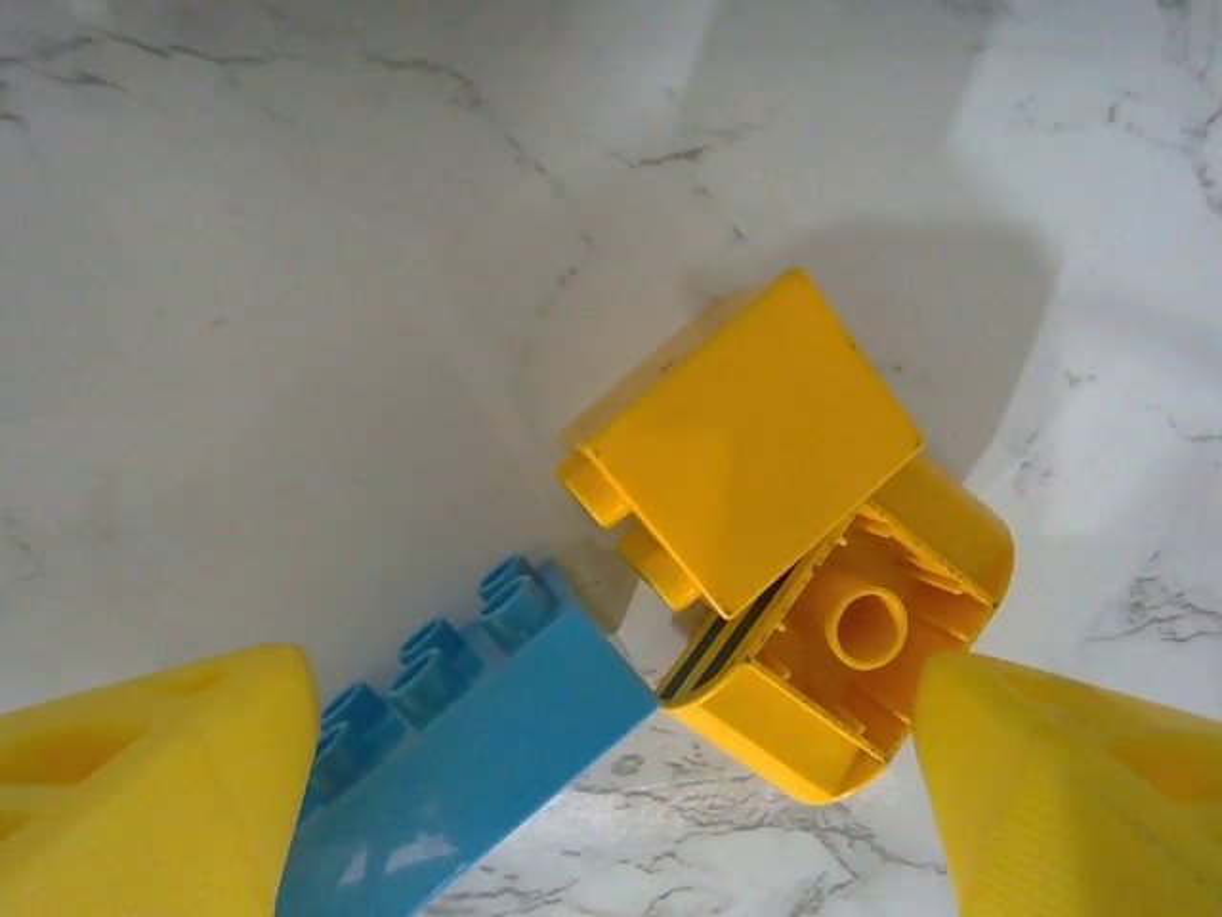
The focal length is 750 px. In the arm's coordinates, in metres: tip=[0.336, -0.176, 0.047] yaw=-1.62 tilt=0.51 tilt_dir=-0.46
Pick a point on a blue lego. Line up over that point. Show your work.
Blue lego: at (503, 705)
Where the gripper would land: (608, 676)
Offset right in the picture: about -0.015 m
Offset up in the picture: about -0.003 m
Picture right, in the arm's axes = (cos(yaw), sin(yaw)) = (cos(-1.62), sin(-1.62)) = (-0.049, -0.999)
Picture up, in the arm's axes = (-sin(yaw), cos(yaw)) = (0.999, -0.049)
Move = offset right * picture right + offset up * picture up = -0.015 * (-0.049, -0.999) + (-0.003) * (0.999, -0.049) = (-0.002, 0.015) m
New position = tip + move = (0.336, -0.176) + (-0.002, 0.015) = (0.334, -0.161) m
Length of the move = sqrt((-0.002)^2 + 0.015^2) = 0.015 m
Lined up to begin with (within 0.02 m)? 0.015 < 0.02, so yes
